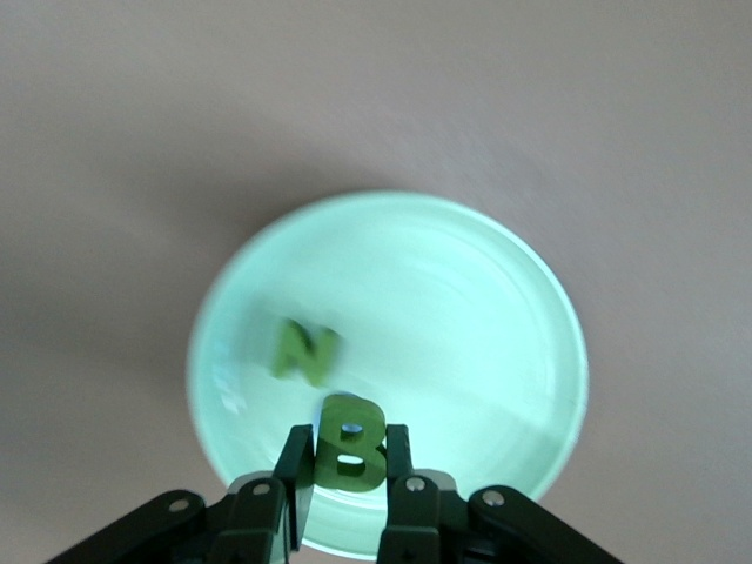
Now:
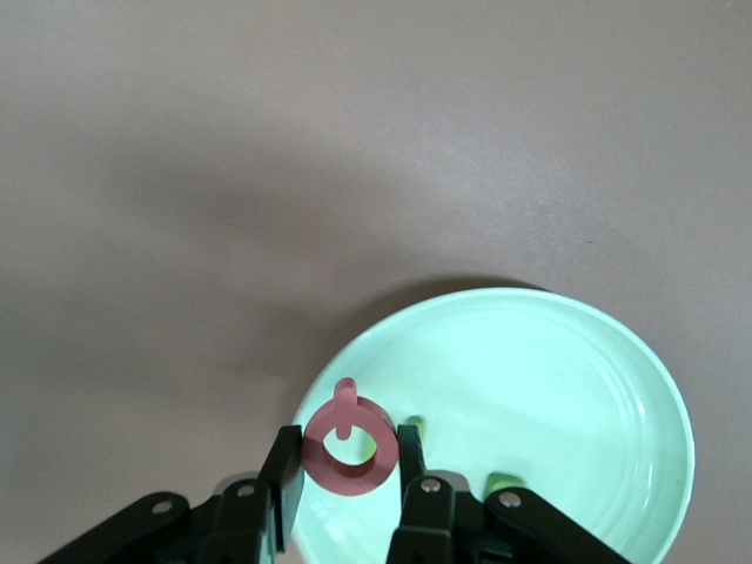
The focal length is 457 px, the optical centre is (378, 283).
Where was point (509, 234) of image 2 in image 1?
[418, 148]
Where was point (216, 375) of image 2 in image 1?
[128, 276]
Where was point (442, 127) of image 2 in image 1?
[354, 36]
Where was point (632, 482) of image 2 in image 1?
[533, 405]
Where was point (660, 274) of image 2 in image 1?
[566, 197]
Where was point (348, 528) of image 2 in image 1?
[252, 436]
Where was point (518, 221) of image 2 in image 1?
[427, 135]
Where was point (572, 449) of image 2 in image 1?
[476, 370]
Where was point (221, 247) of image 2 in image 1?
[135, 146]
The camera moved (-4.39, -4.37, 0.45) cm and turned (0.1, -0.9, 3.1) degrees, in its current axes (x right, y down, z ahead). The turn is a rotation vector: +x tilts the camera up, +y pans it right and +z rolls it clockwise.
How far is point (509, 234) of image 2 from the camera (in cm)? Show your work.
Same point in image 1: (418, 148)
Lens distortion: small
Without the rotation = (418, 148) rotated by (-0.1, 0.9, -3.1) degrees = (418, 147)
Parallax in x = 418 - 509 = -91 px
Pixels from centre = 418 - 378 = 40 px
Depth = (focal length × move right - pixels from centre × move ahead) / parallax = (457 × (-4.39) - 40 × 0.45) / (-91) = (-2006.23 - 18) / (-91) = -2024.23 / (-91) = 22.2 cm
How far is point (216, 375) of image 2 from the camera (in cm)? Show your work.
Same point in image 1: (128, 276)
Lens distortion: small
Without the rotation = (128, 276) rotated by (-0.1, 0.9, -3.1) degrees = (137, 290)
Parallax in y = 290 - 375 = -85 px
Pixels from centre = 290 - 283 = 7 px
Depth = (focal length × move down - pixels from centre × move ahead) / parallax = (457 × (-4.37) - 7 × 0.45) / (-85) = (-1997.09 - 3.15) / (-85) = -2000.24 / (-85) = 23.5 cm
